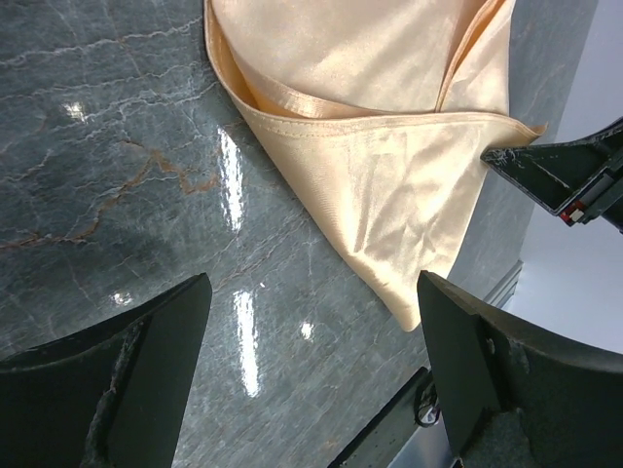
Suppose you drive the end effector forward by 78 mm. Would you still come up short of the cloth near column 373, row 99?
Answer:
yes
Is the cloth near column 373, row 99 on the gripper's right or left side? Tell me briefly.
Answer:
The cloth near column 373, row 99? right.
